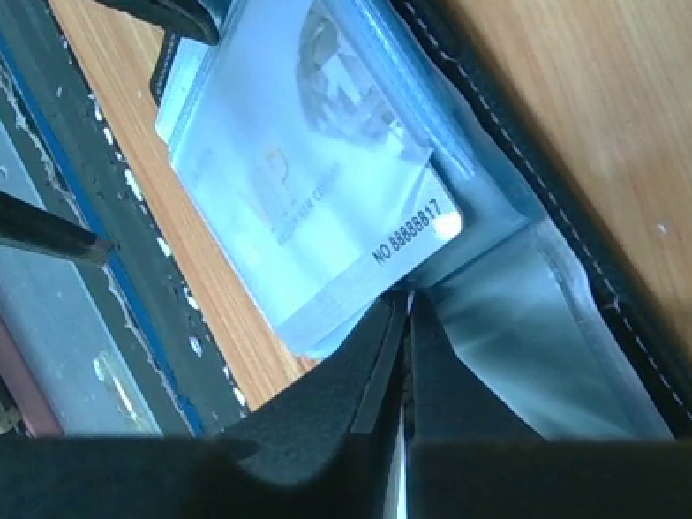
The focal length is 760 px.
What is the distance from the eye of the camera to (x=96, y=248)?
5.59 inches

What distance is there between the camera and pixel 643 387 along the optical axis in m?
0.107

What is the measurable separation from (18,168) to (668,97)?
0.345m

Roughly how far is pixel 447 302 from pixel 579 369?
2.7 centimetres

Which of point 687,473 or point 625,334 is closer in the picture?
point 687,473

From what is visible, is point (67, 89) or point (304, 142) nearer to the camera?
point (304, 142)

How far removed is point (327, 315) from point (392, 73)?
2.51 inches

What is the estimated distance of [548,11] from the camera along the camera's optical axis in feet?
0.318

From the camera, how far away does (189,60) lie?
161 mm

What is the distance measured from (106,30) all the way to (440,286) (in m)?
0.142

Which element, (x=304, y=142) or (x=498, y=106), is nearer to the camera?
(x=498, y=106)

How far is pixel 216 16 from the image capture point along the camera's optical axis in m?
0.144

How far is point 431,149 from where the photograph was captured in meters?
0.112

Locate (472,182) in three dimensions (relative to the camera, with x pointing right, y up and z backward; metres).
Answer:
(0.019, 0.011, -0.110)

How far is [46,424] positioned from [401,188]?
24.43 inches

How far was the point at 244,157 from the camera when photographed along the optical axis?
15.9 centimetres

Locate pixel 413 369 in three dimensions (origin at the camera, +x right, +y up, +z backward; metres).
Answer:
(0.009, -0.015, -0.102)

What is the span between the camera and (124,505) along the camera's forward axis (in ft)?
0.111

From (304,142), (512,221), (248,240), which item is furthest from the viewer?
(248,240)

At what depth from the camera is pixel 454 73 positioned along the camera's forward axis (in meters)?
0.110

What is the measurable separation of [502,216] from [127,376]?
1.006 feet

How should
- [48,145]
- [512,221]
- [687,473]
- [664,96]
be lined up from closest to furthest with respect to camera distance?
[687,473]
[664,96]
[512,221]
[48,145]

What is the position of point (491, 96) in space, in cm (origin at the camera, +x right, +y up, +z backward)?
(2.1, 2.4, -10.9)
